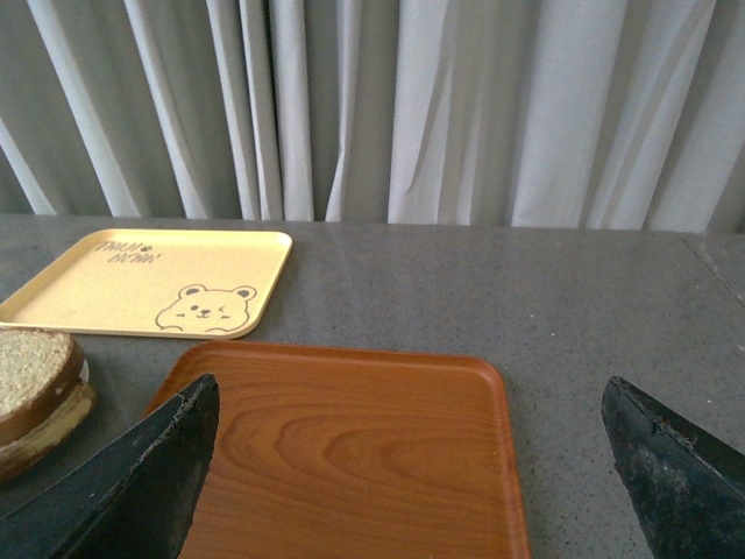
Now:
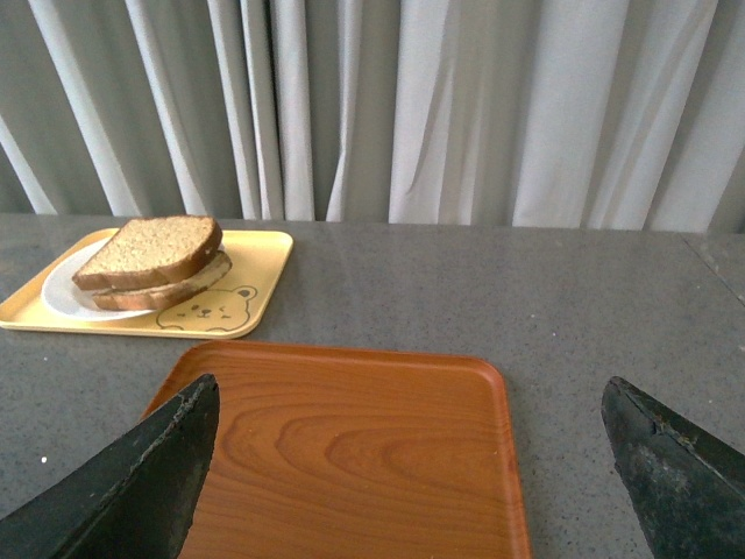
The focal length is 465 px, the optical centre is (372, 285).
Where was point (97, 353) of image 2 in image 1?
[96, 354]
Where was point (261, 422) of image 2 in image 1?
[260, 422]
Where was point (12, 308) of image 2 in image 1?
[11, 308]
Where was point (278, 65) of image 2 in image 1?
[277, 66]
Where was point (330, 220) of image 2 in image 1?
[329, 221]
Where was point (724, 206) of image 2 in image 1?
[723, 206]
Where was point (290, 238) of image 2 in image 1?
[289, 238]
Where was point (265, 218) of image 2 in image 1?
[265, 218]
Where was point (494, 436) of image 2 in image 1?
[493, 435]
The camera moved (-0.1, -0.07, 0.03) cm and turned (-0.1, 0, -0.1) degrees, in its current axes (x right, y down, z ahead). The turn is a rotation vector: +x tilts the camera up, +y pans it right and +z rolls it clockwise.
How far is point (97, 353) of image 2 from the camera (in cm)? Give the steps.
Match in image 1: (96, 354)
Lens distortion: small
Corrected for the turn = (96, 354) rotated by (0.1, 0, 0.1) degrees = (96, 353)
Parallax in x = 96 - 97 = -1 px, too small to triangulate
Depth by eye ~ 47.1 cm
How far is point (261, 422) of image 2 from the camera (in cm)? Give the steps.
Match in image 1: (260, 422)
Lens distortion: small
Corrected for the turn = (260, 422) rotated by (0.1, 0, 0.1) degrees = (260, 421)
Parallax in x = 260 - 261 = -1 px, too small to triangulate
Depth by eye ~ 38.9 cm
